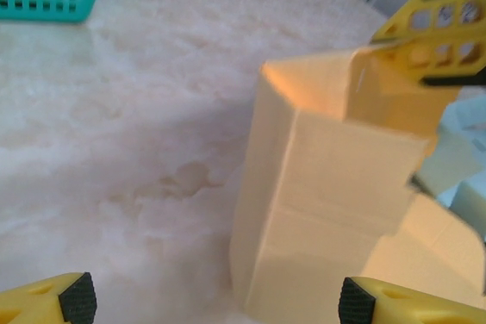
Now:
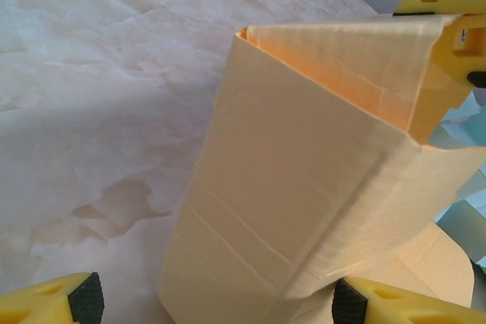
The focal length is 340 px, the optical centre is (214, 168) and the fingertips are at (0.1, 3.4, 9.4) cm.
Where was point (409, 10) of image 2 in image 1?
[380, 38]
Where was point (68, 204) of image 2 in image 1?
[156, 175]
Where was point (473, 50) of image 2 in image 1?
[425, 63]
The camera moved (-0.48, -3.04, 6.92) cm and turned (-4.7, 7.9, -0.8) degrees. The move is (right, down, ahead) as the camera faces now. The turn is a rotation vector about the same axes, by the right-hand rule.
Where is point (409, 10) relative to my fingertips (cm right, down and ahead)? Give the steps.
In image 1: (380, 38)
Lens distortion: small
Corrected for the turn = (380, 38) rotated by (4.7, -7.9, 0.8) degrees = (332, 15)
Parallax in x = 332 - 409 = -77 px
Pixels from centre = 332 - 214 = 118 px
Depth = (focal length · move right - pixels from centre · move ahead) / parallax = (340 · (-0.48) - 118 · 6.92) / (-77) = (-163.2 - 816.56) / (-77) = -979.76 / (-77) = 12.7 cm
Right of the camera ≈ 7.4 cm
Down from the camera ≈ -6.0 cm
From the fingertips = (right, down, depth) - fingertips = (7.4, -6.0, 12.7) - (0.1, 3.4, 9.4) = (7.3, -9.4, 3.3) cm
Between the fingers? no
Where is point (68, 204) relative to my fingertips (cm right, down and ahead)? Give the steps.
In image 1: (156, 175)
Lens distortion: small
Corrected for the turn = (156, 175) rotated by (4.7, -7.9, 0.8) degrees = (106, 146)
Parallax in y = 146 - 204 = -58 px
Pixels from centre = 146 - 168 = -22 px
Depth = (focal length · move down - pixels from centre · move ahead) / parallax = (340 · (-3.04) - (-22) · 6.92) / (-58) = (-1033.6 - (-152.24)) / (-58) = -881.36 / (-58) = 15.2 cm
Right of the camera = (x - centre x) · depth / focal length = (68 - 214) · 15.2 / 340 = -6.5 cm
Down from the camera = (y - centre y) · depth / focal length = (204 - 168) · 15.2 / 340 = 1.6 cm
From the fingertips = (right, down, depth) - fingertips = (-6.5, 1.6, 15.2) - (0.1, 3.4, 9.4) = (-6.6, -1.8, 5.8) cm
Between the fingers? no
